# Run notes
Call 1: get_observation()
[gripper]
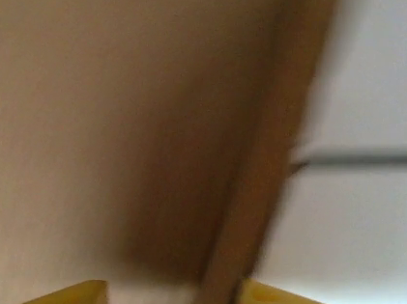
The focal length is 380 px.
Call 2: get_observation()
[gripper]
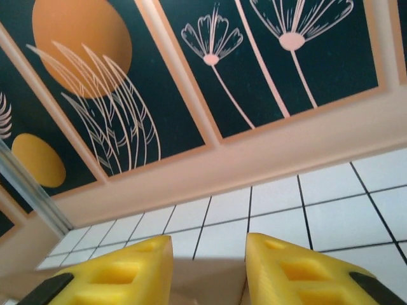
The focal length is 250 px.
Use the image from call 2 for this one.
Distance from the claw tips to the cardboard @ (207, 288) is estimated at 32.1 centimeters.
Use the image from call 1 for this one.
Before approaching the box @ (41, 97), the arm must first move 3.9 centimeters left and 3.6 centimeters up.
